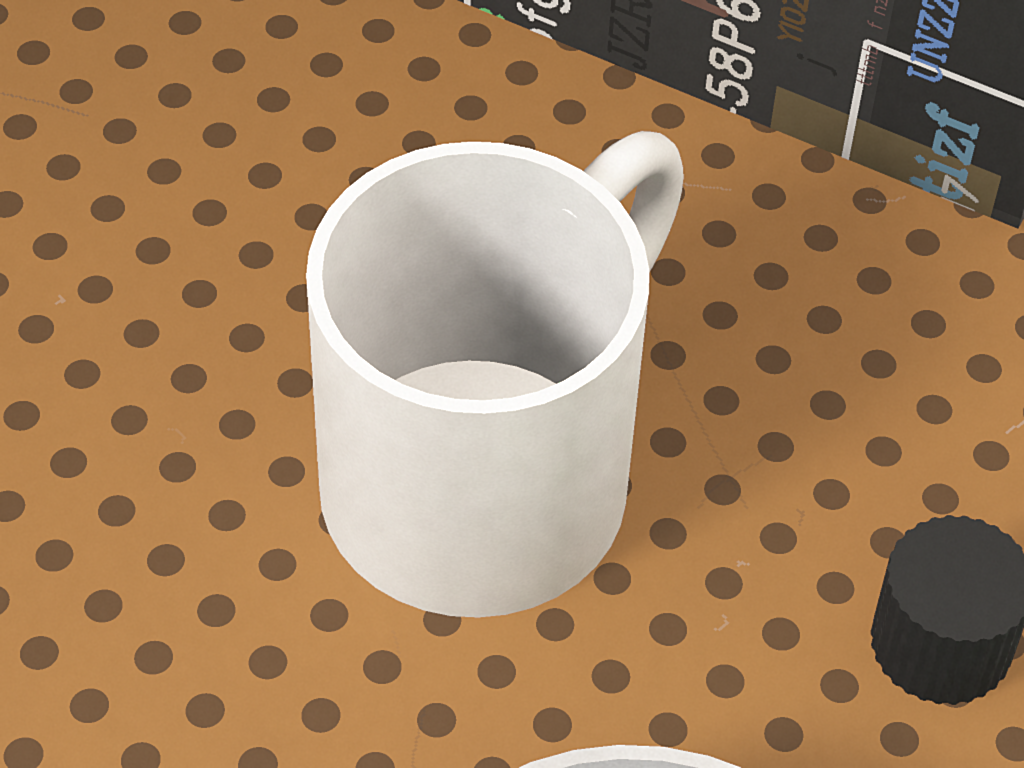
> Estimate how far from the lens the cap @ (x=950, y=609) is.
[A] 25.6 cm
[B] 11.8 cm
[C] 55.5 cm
C
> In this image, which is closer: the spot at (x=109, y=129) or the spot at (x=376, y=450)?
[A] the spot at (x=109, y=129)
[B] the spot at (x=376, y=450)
B
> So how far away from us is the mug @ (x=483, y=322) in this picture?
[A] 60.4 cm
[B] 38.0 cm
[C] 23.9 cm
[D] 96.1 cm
A
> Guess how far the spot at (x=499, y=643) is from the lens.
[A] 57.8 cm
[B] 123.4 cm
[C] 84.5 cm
A
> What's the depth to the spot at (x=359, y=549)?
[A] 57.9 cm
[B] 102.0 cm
A
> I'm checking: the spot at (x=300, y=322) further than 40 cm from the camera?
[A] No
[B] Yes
B
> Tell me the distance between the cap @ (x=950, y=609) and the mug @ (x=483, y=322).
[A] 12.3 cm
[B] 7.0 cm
A
